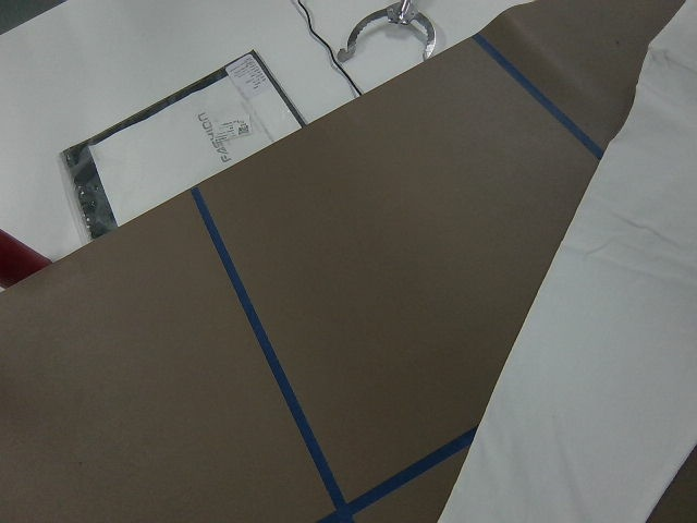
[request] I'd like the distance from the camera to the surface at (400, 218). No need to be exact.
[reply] The range from the camera to the surface at (400, 218) is 21 inches.
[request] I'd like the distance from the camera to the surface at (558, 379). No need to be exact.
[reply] The range from the camera to the surface at (558, 379) is 18 inches.
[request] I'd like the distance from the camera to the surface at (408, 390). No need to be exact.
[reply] The range from the camera to the surface at (408, 390) is 18 inches.
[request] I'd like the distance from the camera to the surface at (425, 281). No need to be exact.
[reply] The range from the camera to the surface at (425, 281) is 20 inches.
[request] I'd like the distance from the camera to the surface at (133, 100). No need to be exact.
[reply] The range from the camera to the surface at (133, 100) is 33 inches.
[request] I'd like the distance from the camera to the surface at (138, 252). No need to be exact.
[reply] The range from the camera to the surface at (138, 252) is 23 inches.
